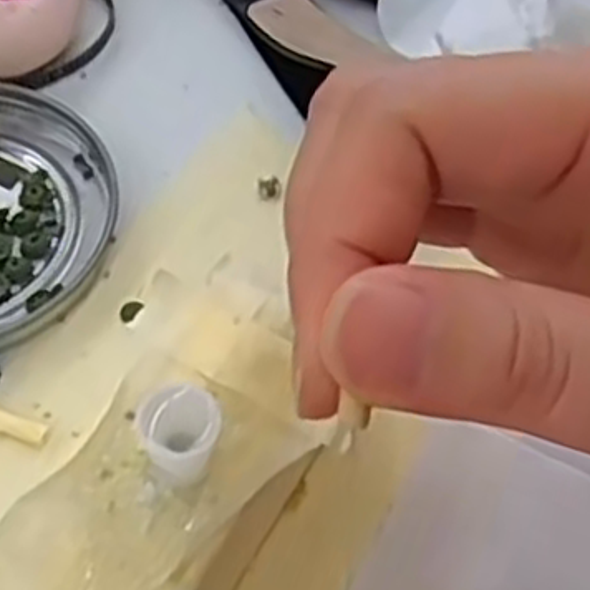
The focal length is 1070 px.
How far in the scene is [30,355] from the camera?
0.248 meters

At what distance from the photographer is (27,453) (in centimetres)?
23.5

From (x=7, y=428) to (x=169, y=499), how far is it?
0.058 meters

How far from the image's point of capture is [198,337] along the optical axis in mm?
216

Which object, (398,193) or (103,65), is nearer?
(398,193)

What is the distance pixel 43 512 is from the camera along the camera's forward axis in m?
0.192

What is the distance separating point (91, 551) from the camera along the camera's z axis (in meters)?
0.191

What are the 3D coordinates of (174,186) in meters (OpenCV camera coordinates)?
(-0.031, -0.028, 0.277)

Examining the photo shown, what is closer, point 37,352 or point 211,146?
point 37,352

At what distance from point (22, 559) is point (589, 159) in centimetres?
11.0

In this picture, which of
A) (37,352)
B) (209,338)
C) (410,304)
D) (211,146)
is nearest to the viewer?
(410,304)

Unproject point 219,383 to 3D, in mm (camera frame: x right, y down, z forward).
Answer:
(-14, 17, 209)

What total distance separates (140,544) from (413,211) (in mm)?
83

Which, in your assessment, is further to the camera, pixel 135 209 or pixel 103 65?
pixel 103 65

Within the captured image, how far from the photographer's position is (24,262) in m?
0.261

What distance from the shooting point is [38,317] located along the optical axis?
0.252 metres

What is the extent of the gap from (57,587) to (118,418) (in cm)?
3.5

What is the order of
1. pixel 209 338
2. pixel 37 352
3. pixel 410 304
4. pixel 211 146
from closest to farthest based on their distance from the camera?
pixel 410 304
pixel 209 338
pixel 37 352
pixel 211 146

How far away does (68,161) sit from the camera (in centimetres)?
28.0

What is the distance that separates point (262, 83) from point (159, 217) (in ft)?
0.172

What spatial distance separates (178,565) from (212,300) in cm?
5.6

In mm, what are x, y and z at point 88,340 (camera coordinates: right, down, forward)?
(-48, 10, 251)

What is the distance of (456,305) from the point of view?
13.8cm
